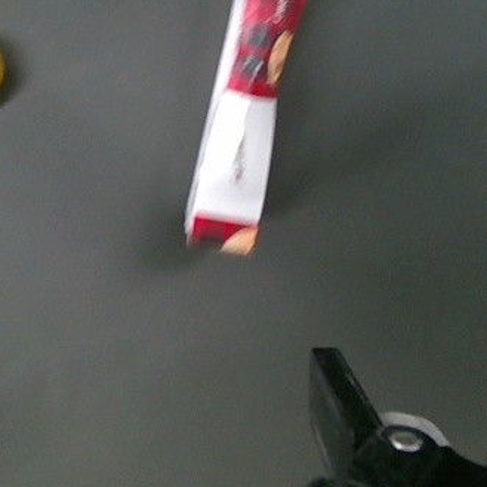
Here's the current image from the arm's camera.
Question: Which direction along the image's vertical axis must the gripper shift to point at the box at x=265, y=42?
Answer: up

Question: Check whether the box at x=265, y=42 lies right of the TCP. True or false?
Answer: true

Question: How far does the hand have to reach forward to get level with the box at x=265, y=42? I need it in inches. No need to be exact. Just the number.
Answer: 7

